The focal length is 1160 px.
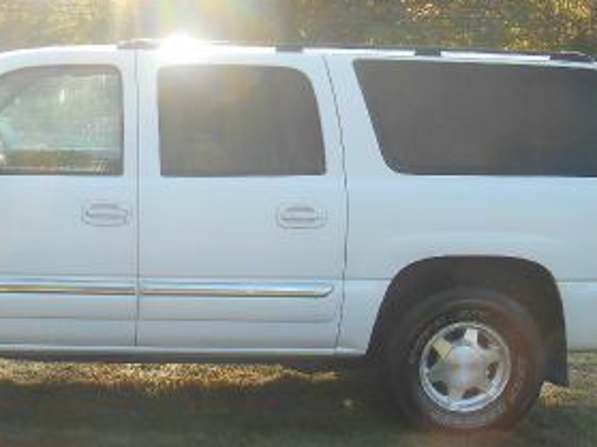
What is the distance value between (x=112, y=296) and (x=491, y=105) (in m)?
2.20

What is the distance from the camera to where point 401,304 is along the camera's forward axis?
6102 mm

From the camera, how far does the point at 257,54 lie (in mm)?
6054

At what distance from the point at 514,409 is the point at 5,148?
2.98 m

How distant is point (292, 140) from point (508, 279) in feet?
4.48

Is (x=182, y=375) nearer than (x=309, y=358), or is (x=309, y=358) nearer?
(x=309, y=358)

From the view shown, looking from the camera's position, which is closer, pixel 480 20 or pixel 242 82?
pixel 242 82

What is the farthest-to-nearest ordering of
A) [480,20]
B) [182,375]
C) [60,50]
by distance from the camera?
[480,20] > [182,375] > [60,50]

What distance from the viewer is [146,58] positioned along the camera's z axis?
19.5 feet

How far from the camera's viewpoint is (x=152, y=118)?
5842 mm

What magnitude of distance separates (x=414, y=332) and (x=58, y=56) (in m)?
2.32

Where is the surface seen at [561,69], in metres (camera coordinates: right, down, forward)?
(1.36, -0.80, 6.27)

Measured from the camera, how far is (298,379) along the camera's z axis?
7.36m

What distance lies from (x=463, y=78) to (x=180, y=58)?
1.47 m

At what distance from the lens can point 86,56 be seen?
5.93 m

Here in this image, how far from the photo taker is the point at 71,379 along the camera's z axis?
6997 mm

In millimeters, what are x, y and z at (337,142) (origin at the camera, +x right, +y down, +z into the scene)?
(190, -410, 5953)

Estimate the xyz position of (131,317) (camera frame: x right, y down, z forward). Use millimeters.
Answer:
(-842, 475, 5799)

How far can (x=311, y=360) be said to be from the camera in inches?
236

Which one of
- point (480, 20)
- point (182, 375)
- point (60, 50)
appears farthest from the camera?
point (480, 20)

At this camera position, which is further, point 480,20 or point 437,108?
point 480,20

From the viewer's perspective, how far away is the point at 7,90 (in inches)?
233

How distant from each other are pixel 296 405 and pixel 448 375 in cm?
99
